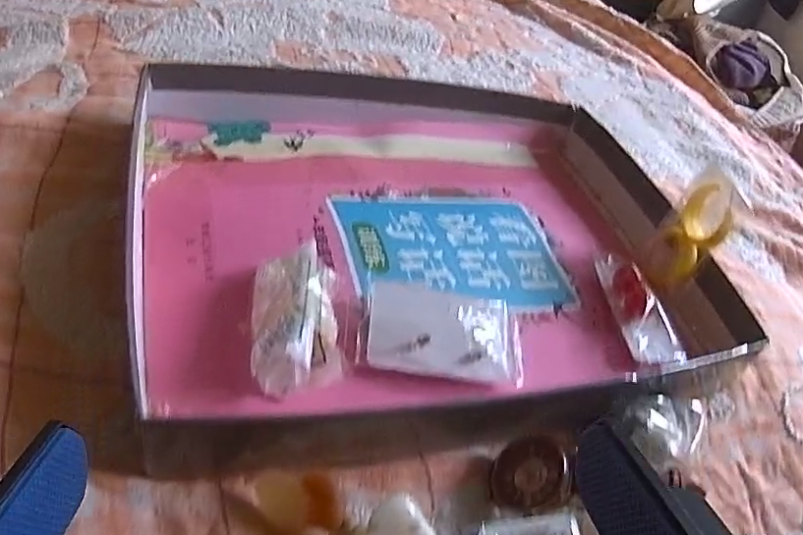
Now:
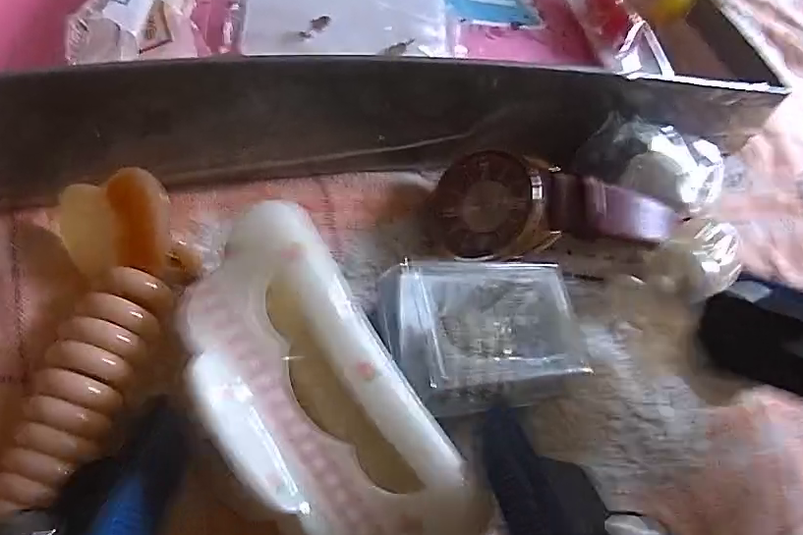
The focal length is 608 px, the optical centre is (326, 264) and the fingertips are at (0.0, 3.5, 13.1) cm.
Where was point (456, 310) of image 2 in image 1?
out of view
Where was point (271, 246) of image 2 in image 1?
[400, 525]
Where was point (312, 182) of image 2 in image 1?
[418, 459]
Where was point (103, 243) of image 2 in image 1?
[298, 512]
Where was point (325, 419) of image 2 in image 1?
out of view
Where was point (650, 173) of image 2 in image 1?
[645, 442]
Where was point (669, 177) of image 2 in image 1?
[661, 441]
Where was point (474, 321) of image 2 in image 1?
out of view
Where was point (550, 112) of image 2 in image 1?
[581, 403]
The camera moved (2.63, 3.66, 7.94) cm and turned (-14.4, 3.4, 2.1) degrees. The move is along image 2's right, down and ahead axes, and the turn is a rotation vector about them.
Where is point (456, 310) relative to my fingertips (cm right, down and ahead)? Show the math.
In image 1: out of view, so can't triangulate
Estimated depth ≈ 12.6 cm
Right of the camera = (x − centre x) × depth / focal length = (456 − 326) × 12.6 / 608 = 2.7 cm
Down from the camera = (y − centre y) × depth / focal length = (310 − 264) × 12.6 / 608 = 1.0 cm
From the fingertips = (right, down, depth) − fingertips = (2.7, 1.0, 12.6) − (0.0, 3.5, 13.1) = (2.7, -2.5, -0.5) cm
Would closing now pinch that exact spot? no
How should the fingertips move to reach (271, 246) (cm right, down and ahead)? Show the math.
In image 1: (400, 525)
Lens distortion: too large to triangulate
Estimated depth ≈ 11.4 cm
Right of the camera = (x − centre x) × depth / focal length = (271 − 326) × 11.4 / 608 = -1.0 cm
Down from the camera = (y − centre y) × depth / focal length = (246 − 264) × 11.4 / 608 = -0.3 cm
From the fingertips = (right, down, depth) − fingertips = (-1.0, -0.3, 11.4) − (0.0, 3.5, 13.1) = (-1.0, -3.8, -1.7) cm
Would closing now pinch that exact spot? no
